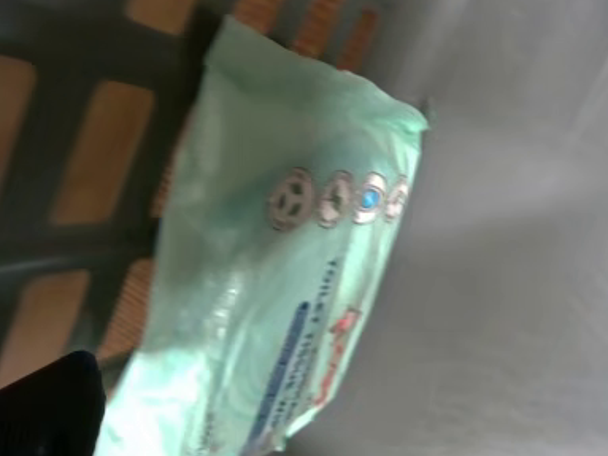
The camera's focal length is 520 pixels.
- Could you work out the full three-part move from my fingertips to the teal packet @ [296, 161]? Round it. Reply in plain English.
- 1 cm left, 3 cm up and 3 cm forward to reach the teal packet.
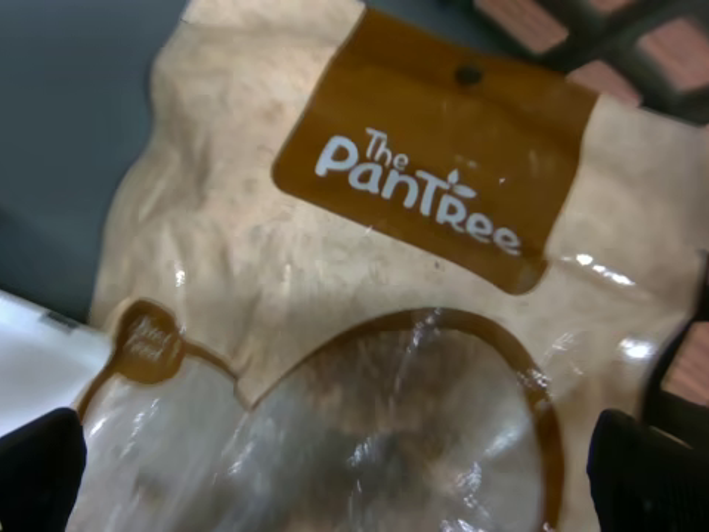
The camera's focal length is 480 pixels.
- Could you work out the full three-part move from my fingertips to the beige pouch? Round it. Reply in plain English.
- 2 cm right, 2 cm up and 5 cm forward to reach the beige pouch.
